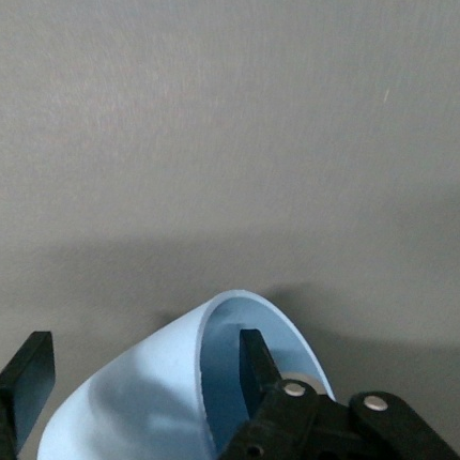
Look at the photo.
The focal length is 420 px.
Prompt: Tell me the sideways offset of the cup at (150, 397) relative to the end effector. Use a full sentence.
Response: The side-to-side move that centers the gripper on the cup at (150, 397) is 0.4 centimetres to the right.

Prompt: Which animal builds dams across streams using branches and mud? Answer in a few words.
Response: The beaver

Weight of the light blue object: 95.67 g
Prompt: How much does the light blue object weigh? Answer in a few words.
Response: 95.67 g

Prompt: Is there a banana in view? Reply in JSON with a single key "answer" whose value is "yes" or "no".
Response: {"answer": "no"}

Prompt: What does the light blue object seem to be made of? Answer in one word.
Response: Plastic

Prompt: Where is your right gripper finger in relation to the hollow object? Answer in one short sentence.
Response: The tip of the right finger is inside its opening.

